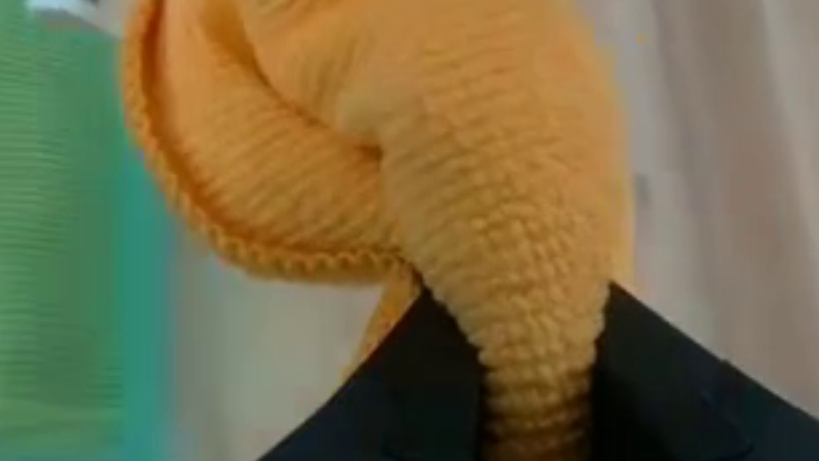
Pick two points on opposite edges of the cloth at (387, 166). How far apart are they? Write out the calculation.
Physical span ~ 4.8 cm
Endpoints: (228, 256), (597, 49)
Apparent span = sqrt((597 - 228)**2 + (256 - 49)**2) = 423 px
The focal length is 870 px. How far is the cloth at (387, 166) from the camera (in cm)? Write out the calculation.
Distance = focal length * physical span / apparent span = 870 * 4.8 / 423 = 9.9 cm
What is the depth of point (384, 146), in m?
0.089
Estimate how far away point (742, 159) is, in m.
0.256
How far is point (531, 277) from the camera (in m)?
0.081
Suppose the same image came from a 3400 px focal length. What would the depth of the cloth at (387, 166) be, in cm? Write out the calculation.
Distance = focal length * physical span / apparent span = 3400 * 4.8 / 423 = 38.6 cm
